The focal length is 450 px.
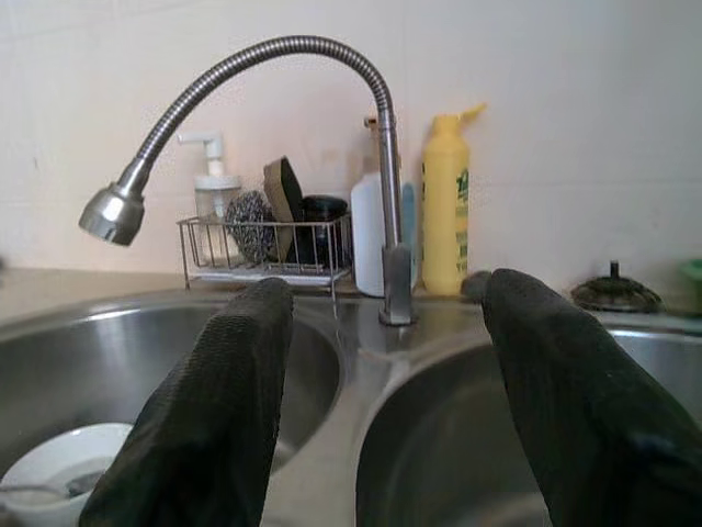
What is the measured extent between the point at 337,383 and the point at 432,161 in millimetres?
240

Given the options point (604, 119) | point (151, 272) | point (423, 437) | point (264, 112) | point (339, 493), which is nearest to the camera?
point (339, 493)

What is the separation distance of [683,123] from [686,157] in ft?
0.10

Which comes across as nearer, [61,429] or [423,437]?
[423,437]

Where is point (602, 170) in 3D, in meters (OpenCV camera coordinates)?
(0.251, -0.087, 0.443)

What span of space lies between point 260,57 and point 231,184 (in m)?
0.20

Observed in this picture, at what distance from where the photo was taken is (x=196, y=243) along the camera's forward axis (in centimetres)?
61.6

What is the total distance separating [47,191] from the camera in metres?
0.70

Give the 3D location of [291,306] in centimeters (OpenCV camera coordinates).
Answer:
(-1.3, 1.1, 9.9)

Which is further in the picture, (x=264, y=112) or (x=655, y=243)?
(x=264, y=112)

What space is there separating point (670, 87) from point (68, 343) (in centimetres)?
65.3

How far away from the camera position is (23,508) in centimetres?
39.5

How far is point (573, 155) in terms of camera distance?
0.45m

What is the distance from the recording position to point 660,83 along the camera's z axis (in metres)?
0.41

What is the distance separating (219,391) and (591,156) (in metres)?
0.48

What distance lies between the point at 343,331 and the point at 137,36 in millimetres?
477

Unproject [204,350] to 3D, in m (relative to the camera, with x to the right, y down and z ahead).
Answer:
(-0.021, 0.014, 0.066)

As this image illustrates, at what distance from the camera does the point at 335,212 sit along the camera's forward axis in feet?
1.65

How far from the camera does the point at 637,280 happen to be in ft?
1.49

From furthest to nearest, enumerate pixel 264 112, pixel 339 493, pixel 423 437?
pixel 264 112 → pixel 423 437 → pixel 339 493

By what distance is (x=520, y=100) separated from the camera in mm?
451

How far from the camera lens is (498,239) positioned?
0.48 meters

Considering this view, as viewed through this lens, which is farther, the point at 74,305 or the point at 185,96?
the point at 74,305
